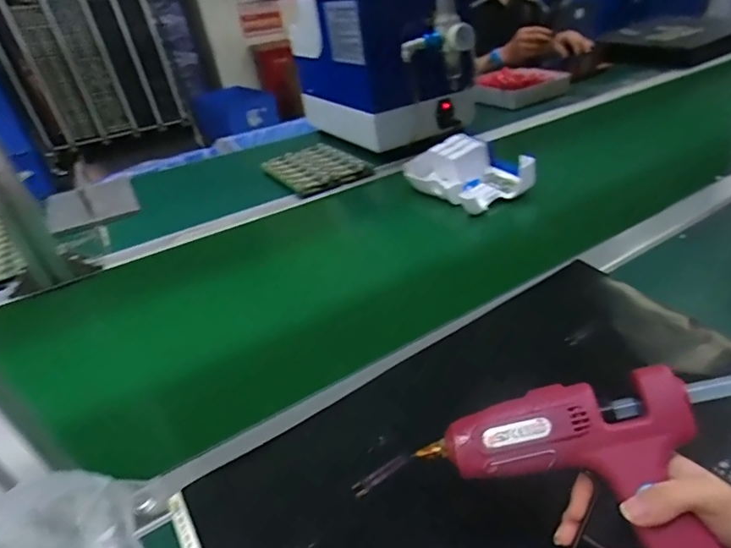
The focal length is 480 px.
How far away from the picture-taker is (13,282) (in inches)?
26.81

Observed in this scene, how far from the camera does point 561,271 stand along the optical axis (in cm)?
55.7

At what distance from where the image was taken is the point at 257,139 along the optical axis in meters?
1.65

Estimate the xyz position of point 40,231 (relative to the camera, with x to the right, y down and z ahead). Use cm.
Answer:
(-41.5, -5.5, 65.3)

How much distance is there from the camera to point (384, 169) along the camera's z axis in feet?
2.93

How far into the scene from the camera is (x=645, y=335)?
50.3 cm

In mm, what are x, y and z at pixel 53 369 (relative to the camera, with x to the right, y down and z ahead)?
(-400, 124, 655)

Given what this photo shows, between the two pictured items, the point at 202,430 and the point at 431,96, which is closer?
the point at 202,430

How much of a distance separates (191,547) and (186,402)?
376mm

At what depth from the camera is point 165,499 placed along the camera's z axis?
38.6 centimetres

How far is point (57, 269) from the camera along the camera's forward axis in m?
0.67

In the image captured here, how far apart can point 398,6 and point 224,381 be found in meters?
0.69

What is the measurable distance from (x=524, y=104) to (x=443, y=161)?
1.532 feet

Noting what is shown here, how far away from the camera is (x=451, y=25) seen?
0.82 meters

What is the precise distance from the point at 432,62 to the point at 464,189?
266 mm

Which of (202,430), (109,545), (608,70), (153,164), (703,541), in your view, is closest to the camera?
(703,541)

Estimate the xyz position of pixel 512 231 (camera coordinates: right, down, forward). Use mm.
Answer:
(242, -70, 762)

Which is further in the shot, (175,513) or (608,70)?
(608,70)

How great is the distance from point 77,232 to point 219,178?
1.020ft

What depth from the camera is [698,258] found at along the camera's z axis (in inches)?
28.61

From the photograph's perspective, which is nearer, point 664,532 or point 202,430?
point 664,532

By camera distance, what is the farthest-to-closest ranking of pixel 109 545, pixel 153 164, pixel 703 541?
pixel 153 164, pixel 109 545, pixel 703 541

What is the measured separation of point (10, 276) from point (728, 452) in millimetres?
849
